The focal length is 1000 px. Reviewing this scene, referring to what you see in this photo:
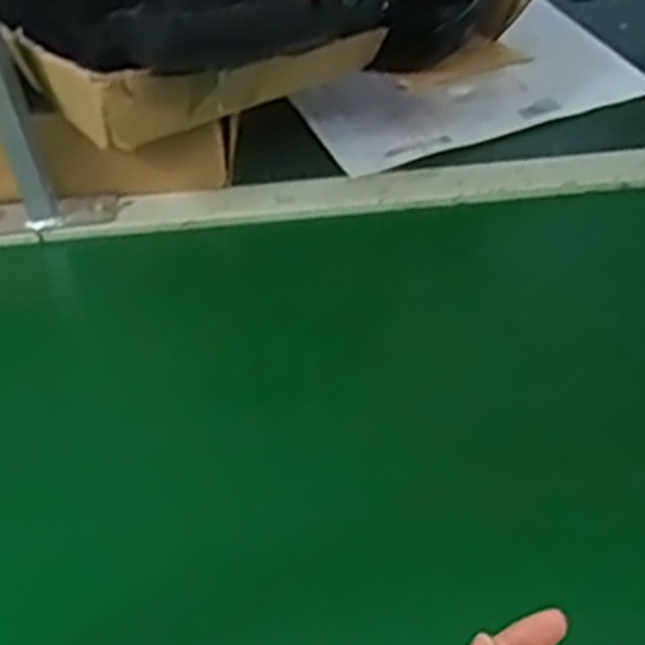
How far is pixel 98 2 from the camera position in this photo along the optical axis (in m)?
0.726

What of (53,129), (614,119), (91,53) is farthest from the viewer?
(614,119)

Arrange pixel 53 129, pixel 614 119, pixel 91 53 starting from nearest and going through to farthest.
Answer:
1. pixel 91 53
2. pixel 53 129
3. pixel 614 119

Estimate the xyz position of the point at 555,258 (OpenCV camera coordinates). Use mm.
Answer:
(197, -53, 840)

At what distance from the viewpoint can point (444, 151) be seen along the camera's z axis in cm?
83.6

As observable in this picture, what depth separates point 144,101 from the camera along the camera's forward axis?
690 mm

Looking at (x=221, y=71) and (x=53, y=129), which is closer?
(x=221, y=71)

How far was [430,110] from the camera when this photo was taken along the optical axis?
87.1 cm

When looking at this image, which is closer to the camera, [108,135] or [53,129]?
[108,135]

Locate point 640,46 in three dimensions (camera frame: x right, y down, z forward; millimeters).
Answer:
(301, -260, 949)

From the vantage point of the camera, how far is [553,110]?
864 millimetres

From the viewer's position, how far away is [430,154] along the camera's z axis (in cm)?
83.5

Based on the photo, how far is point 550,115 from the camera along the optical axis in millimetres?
865

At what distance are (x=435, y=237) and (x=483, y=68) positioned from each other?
14.4cm

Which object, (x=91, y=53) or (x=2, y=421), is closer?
(x=91, y=53)

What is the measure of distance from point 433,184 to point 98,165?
26.5 cm

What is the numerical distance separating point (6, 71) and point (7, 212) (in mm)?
128

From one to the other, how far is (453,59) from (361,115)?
3.82 inches

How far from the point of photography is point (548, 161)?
0.782 metres

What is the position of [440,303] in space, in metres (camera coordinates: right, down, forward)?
(0.105, -0.017, 0.888)

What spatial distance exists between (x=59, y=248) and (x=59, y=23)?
174mm

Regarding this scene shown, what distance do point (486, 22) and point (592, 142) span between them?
0.464 ft

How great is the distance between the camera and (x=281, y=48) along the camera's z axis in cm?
71.9
